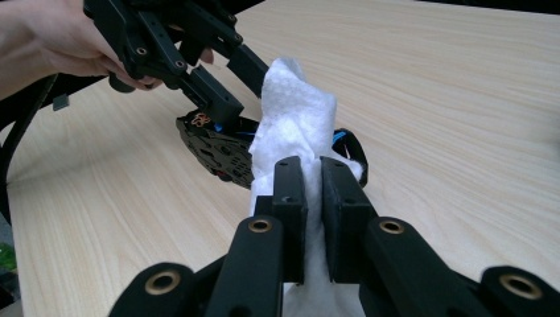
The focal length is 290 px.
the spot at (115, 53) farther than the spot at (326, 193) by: 0.09 meters.
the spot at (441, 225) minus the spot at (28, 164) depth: -0.14 meters.
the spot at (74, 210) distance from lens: 0.27 meters.
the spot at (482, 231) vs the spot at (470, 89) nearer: The spot at (482, 231).
